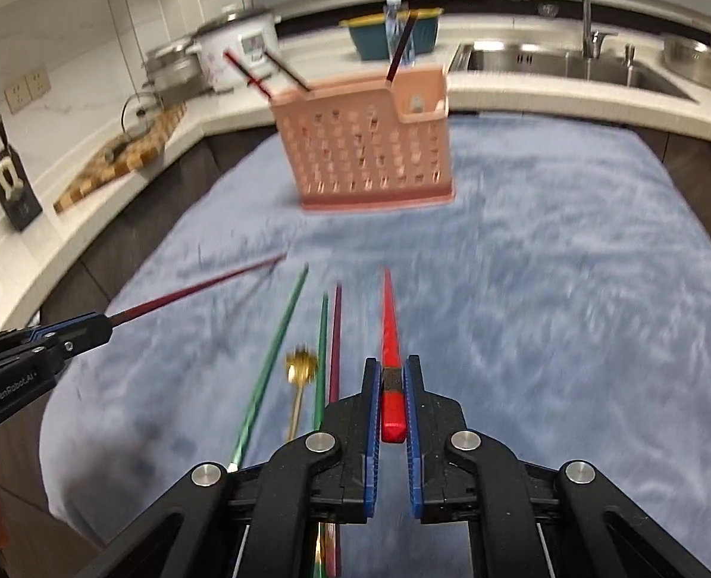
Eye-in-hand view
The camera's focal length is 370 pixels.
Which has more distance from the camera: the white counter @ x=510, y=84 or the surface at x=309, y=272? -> white counter @ x=510, y=84
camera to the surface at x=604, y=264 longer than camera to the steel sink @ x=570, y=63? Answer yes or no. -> no
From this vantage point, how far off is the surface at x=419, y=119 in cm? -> 33.1
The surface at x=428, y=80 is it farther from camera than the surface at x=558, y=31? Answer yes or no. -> no
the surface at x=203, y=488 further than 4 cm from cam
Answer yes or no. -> yes
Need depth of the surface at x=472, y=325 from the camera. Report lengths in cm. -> 27.1
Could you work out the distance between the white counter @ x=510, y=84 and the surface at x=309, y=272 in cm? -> 51.0
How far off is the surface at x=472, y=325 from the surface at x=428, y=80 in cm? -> 26.6
